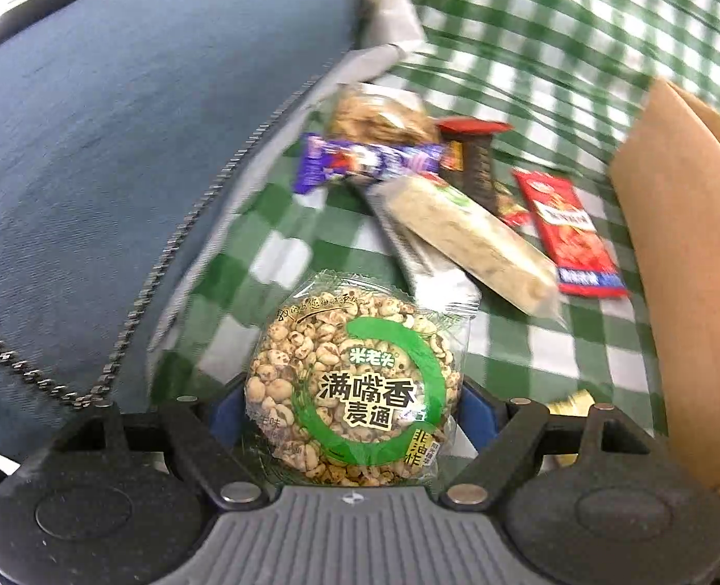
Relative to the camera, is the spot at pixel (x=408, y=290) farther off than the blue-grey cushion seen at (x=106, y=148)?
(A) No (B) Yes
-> B
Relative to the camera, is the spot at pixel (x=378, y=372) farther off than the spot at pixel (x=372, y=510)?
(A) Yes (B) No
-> A
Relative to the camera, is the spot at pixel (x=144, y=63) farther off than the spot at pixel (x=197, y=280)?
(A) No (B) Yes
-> A
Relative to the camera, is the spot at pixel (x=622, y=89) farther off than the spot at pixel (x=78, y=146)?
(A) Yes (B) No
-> A
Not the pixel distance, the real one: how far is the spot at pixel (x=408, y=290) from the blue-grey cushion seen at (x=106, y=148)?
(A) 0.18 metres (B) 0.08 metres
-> A
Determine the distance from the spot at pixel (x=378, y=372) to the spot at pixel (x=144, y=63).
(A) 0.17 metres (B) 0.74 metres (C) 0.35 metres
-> A
